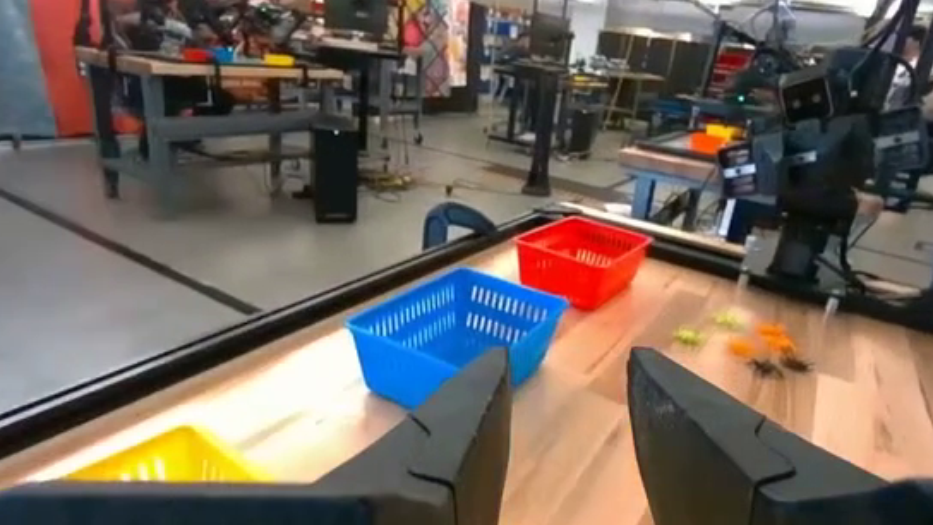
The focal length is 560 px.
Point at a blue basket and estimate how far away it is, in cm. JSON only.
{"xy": [470, 311], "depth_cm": 50.9}
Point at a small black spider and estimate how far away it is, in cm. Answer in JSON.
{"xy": [764, 368], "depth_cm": 52.4}
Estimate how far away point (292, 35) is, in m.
3.832
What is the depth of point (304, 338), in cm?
46.9
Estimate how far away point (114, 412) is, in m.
0.357
